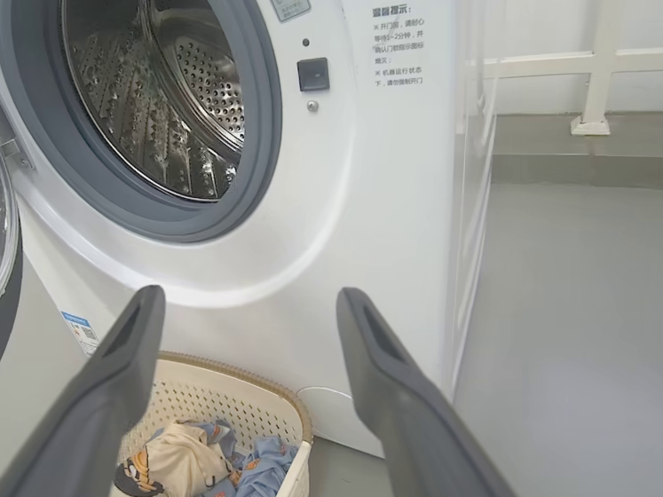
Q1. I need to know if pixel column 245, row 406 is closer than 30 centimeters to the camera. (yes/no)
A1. no

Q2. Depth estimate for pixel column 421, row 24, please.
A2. 27.1 centimeters

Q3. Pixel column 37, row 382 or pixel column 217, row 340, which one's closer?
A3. pixel column 217, row 340

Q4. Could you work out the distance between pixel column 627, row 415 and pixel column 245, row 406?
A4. 47.5 centimeters

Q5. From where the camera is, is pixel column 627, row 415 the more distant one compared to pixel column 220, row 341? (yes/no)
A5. yes

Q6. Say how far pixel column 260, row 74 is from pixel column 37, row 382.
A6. 72.6 centimeters

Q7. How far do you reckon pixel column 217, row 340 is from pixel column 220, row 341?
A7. 0.5 centimeters

